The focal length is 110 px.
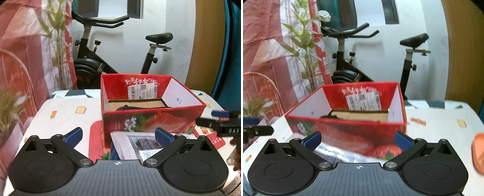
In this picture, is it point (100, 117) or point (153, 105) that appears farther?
point (153, 105)

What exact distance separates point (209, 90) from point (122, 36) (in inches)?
39.08

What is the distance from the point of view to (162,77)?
1.453 ft

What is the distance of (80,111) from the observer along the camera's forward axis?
42.1 cm

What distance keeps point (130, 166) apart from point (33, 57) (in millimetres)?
482

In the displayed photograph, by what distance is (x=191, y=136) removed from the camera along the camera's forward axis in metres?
0.32

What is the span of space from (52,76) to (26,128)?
310 mm

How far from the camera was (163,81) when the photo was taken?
453mm

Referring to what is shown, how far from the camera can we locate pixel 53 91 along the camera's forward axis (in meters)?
0.54

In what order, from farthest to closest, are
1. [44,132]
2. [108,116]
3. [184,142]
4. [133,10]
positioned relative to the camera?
1. [133,10]
2. [44,132]
3. [108,116]
4. [184,142]

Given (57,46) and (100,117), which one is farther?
(57,46)

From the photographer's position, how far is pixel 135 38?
3.447 ft

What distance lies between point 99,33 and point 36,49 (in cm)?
84.9

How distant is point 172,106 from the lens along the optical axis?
1.358 feet

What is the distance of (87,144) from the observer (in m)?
0.30

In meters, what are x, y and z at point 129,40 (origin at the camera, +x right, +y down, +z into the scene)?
(0.121, -0.648, 1.061)

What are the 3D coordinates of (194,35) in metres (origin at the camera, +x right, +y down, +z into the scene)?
(0.541, -0.474, 0.560)

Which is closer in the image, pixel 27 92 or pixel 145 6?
pixel 27 92

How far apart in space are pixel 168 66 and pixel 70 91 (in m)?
0.97

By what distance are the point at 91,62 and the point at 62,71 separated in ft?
1.08

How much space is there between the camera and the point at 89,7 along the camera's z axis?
93.1 centimetres

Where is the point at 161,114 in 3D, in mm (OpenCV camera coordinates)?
(100, 30, 248)

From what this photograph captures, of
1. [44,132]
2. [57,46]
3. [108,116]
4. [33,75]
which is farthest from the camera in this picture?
[57,46]
